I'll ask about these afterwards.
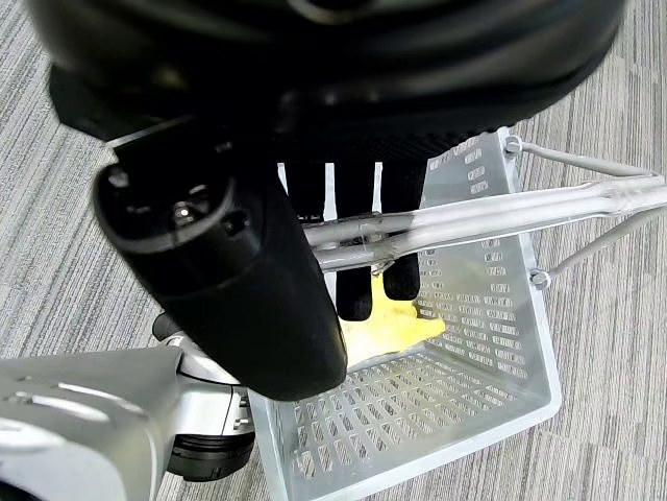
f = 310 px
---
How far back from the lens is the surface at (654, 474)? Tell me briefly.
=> Maybe 65.8 centimeters.
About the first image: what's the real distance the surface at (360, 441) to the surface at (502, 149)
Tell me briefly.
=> 32.8 centimeters or so.
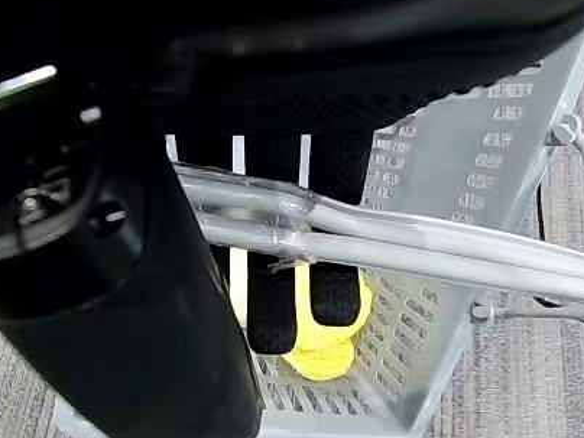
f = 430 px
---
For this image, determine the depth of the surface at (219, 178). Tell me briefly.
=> Maybe 9.8 centimeters.
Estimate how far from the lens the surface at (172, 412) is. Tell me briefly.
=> Roughly 7.3 centimeters.
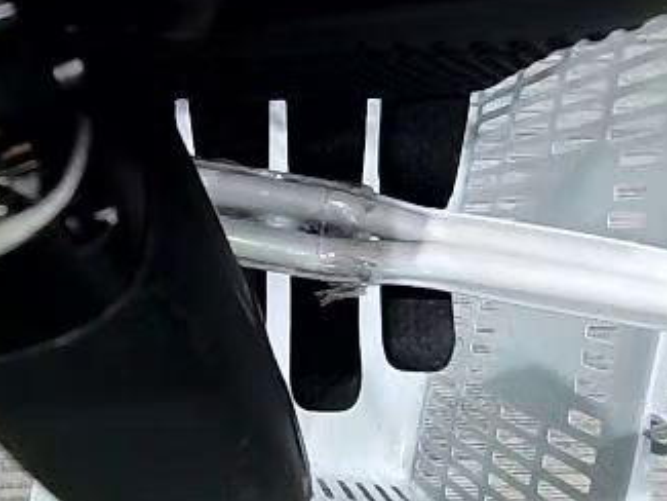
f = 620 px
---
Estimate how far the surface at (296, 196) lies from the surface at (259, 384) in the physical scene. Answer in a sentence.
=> They're about 3.6 centimeters apart.
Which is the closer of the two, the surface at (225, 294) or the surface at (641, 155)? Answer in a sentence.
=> The surface at (225, 294) is closest.
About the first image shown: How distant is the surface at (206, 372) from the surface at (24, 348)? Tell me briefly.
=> About 52.8 centimeters, straight-line.
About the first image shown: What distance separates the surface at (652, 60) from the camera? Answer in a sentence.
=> It's about 90.8 centimeters away.
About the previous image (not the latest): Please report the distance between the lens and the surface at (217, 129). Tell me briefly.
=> About 6.6 centimeters.
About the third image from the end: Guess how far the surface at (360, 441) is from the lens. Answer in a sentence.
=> I'd estimate 32.2 centimeters.
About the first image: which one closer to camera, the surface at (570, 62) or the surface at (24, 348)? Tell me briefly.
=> Going with the surface at (570, 62).
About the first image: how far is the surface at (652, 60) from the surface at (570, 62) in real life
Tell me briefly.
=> Estimated: 137.7 centimeters.
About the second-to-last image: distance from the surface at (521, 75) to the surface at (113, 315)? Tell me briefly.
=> Close to 30.0 centimeters.
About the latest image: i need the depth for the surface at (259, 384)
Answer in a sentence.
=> It's 7.9 centimeters away.
